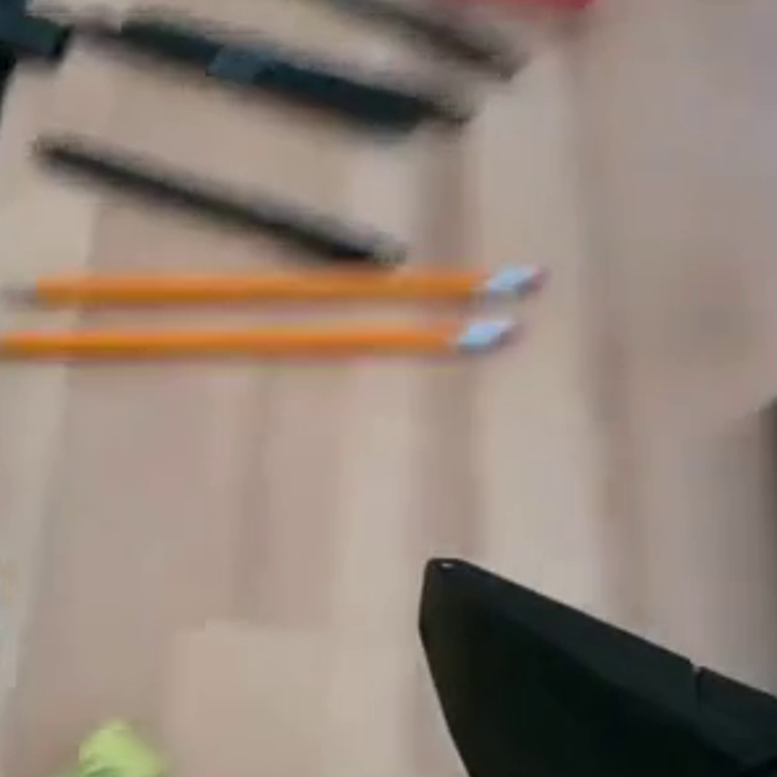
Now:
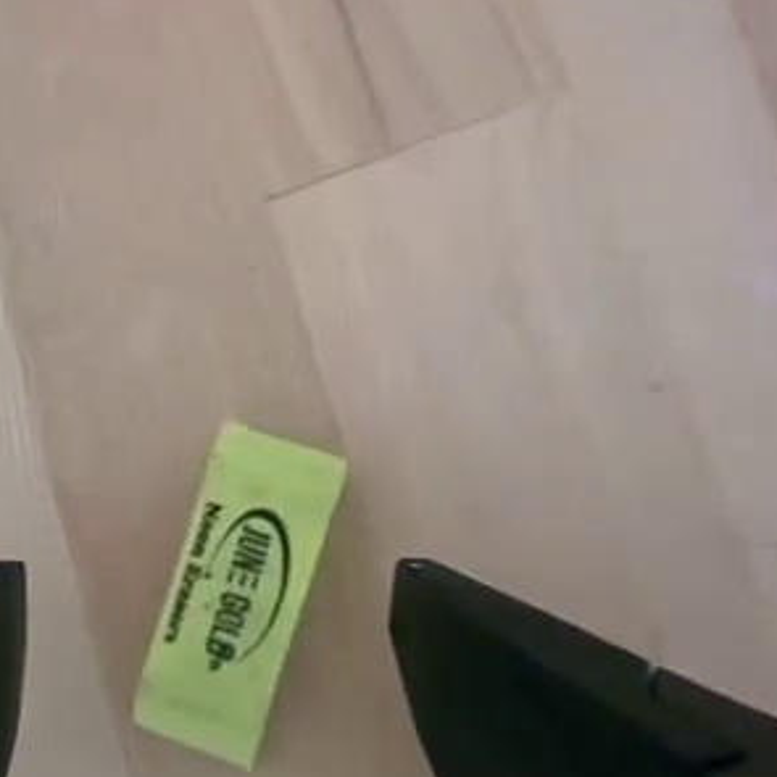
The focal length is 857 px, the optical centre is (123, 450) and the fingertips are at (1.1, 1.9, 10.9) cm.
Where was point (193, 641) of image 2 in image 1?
out of view
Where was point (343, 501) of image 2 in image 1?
out of view
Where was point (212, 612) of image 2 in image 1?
out of view
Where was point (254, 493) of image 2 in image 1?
[104, 762]
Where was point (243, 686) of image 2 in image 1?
out of view
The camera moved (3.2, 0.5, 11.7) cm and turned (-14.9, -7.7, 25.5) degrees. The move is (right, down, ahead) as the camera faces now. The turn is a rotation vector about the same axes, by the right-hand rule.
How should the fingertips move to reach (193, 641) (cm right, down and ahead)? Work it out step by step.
In image 1: out of view, so can't triangulate
Depth ≈ 12.7 cm
Right of the camera = (x - centre x) × depth / focal length = (193 - 123) × 12.7 / 857 = 1.0 cm
Down from the camera = (y - centre y) × depth / focal length = (641 - 450) × 12.7 / 857 = 2.8 cm
Offset = (right, down, depth) - fingertips = (1.0, 2.8, 12.7) - (1.1, 1.9, 10.9) = (-0.1, 0.9, 1.8) cm
Would the fingertips close on that exact spot? maybe
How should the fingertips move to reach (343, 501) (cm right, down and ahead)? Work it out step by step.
In image 1: out of view, so can't triangulate
Depth ≈ 12.9 cm
Right of the camera = (x - centre x) × depth / focal length = (343 - 123) × 12.9 / 857 = 3.3 cm
Down from the camera = (y - centre y) × depth / focal length = (501 - 450) × 12.9 / 857 = 0.8 cm
Offset = (right, down, depth) - fingertips = (3.3, 0.8, 12.9) - (1.1, 1.9, 10.9) = (2.2, -1.1, 2.0) cm
Would the fingertips close on that exact spot? no
